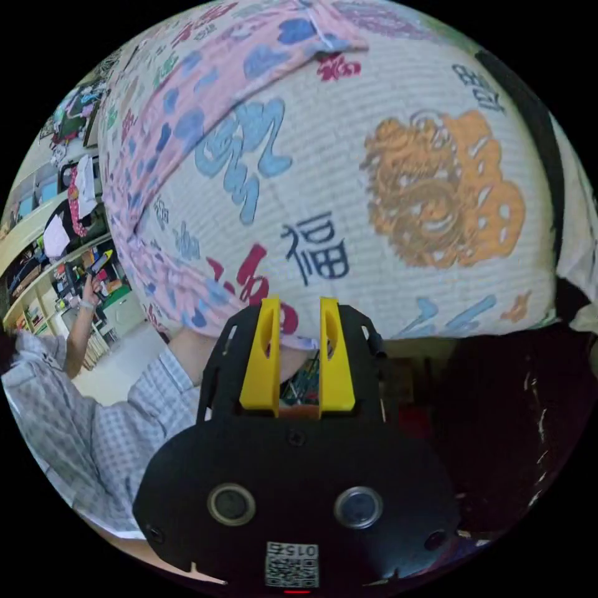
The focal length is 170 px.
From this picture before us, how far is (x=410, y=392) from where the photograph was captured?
1.954 feet

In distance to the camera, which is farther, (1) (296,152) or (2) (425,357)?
(2) (425,357)

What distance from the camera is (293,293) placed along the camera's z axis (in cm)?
22.9

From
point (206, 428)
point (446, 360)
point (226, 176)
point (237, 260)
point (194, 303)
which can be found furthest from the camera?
point (446, 360)

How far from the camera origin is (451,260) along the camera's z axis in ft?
0.425

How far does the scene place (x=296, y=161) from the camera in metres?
0.140

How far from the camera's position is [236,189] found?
0.177m

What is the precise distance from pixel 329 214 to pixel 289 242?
55 millimetres

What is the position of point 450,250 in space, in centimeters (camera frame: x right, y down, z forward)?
(14.3, -5.0, 12.6)

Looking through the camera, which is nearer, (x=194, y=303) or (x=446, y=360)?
(x=194, y=303)

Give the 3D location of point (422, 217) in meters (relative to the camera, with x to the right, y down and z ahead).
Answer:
(0.110, -0.077, 0.124)

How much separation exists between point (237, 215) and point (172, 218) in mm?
168

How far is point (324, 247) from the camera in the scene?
18.3 cm

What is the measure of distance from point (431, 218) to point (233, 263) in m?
0.248

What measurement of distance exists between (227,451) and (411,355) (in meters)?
0.905

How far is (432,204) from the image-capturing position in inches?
4.46

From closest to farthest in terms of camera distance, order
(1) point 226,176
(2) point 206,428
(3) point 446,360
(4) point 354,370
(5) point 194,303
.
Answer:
(2) point 206,428 < (4) point 354,370 < (1) point 226,176 < (5) point 194,303 < (3) point 446,360

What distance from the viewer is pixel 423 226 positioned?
128mm

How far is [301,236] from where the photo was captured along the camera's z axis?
184 millimetres

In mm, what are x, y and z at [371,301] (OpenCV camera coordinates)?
(81, -2, 192)

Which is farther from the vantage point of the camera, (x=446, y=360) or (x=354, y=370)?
(x=446, y=360)

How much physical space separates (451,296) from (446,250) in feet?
0.173

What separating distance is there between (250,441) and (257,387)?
0.078 feet
